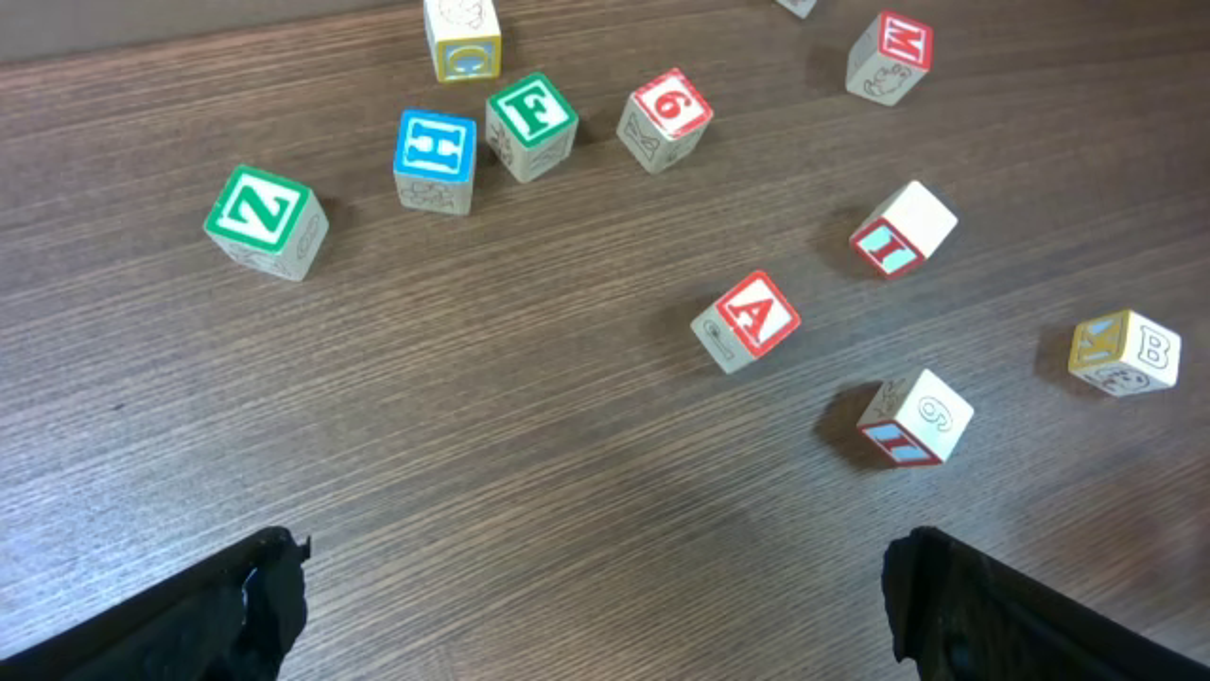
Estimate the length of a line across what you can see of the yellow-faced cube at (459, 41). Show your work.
Actual size: about 3.0 cm
Endpoints: (430, 41), (500, 41)
Size in the image = 500 - 430 = 70 px
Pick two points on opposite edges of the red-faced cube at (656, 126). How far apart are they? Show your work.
Actual size: about 3.9 cm
Endpoints: (630, 148), (697, 93)
Size in the image = sqrt((697 - 630)^2 + (148 - 93)^2) = 87 px
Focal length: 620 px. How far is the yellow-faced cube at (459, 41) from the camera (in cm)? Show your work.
Depth = focal length * actual size / size in the image = 620 * 3.0 / 70 = 26.6 cm
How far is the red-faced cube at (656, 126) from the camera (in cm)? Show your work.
Depth = focal length * actual size / size in the image = 620 * 3.9 / 87 = 27.8 cm
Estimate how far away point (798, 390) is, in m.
0.283
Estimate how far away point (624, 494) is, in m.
0.256
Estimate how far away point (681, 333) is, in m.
0.279
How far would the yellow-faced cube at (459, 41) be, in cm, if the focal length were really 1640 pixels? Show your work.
Depth = focal length * actual size / size in the image = 1640 * 3.0 / 70 = 70.3 cm
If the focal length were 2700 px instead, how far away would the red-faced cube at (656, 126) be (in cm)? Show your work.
Depth = focal length * actual size / size in the image = 2700 * 3.9 / 87 = 121.0 cm
